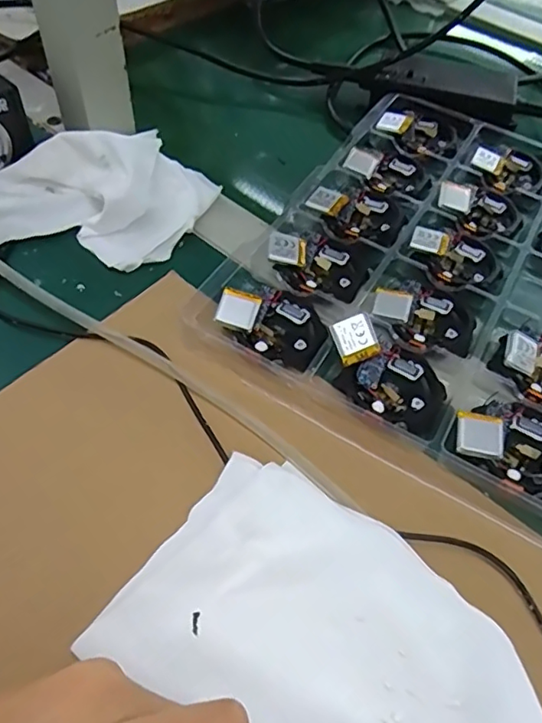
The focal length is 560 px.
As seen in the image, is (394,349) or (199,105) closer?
(394,349)

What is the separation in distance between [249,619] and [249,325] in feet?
0.477

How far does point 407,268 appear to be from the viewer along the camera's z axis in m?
0.344

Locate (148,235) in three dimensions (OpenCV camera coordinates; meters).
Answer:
(-0.078, -0.080, 0.359)

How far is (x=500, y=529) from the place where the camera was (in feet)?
0.890

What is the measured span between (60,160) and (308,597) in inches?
12.32

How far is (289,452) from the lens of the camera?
0.273 metres

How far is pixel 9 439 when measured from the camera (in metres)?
0.286

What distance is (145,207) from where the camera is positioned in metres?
0.360

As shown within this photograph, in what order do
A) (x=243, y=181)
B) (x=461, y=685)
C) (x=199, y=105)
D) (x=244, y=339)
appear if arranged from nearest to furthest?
1. (x=461, y=685)
2. (x=244, y=339)
3. (x=199, y=105)
4. (x=243, y=181)

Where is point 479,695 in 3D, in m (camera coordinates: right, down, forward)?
(0.079, 0.126, 0.212)

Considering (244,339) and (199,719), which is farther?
(244,339)

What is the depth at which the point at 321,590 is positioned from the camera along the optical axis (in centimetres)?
23.3

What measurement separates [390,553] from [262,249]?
0.188 metres

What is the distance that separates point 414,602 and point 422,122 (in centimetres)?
37.1

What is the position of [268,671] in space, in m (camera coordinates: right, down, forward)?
(-0.001, 0.119, 0.217)

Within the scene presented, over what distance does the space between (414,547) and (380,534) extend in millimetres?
16

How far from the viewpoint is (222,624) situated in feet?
0.739

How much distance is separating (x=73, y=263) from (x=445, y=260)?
23.3cm

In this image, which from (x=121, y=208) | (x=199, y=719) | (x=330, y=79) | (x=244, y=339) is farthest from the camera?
(x=330, y=79)

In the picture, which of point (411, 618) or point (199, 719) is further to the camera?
point (411, 618)

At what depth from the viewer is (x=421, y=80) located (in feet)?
1.547

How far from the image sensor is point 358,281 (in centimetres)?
33.6
